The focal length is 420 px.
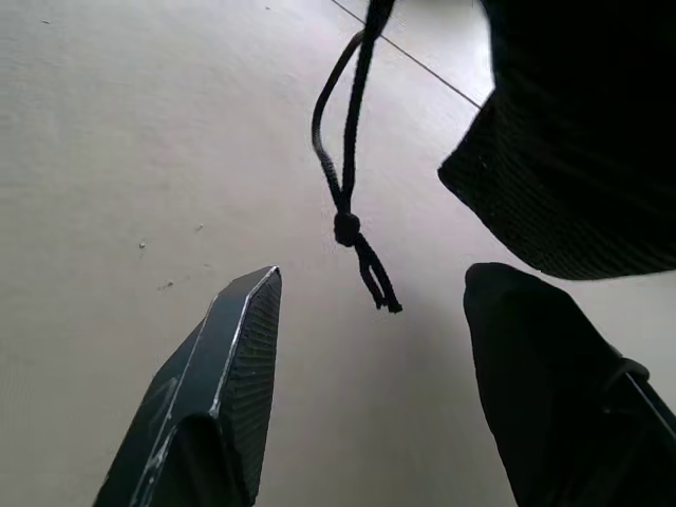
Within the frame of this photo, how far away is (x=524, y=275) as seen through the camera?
0.086 meters

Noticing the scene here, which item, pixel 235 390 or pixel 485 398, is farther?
pixel 485 398

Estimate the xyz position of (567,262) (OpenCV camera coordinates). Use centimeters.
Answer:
(5.0, 0.2, 8.9)

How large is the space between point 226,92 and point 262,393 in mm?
135

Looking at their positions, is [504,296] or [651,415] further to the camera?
[504,296]

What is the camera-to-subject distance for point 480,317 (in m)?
0.091

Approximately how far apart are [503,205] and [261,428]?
0.232ft

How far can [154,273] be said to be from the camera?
0.438 ft

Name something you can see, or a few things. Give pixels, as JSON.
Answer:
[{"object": "dangling knotted cord", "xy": [354, 228]}]

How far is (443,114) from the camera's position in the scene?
24.7 cm

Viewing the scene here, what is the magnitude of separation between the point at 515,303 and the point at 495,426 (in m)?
0.024

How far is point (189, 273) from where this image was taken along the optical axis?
13.6 cm

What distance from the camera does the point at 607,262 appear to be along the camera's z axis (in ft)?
0.254

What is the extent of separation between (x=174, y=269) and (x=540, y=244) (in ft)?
0.351

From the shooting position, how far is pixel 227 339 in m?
0.067

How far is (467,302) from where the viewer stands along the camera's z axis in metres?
0.100

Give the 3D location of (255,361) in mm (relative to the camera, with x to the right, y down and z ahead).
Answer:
(-14, 19, 74)

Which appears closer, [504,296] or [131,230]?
[504,296]
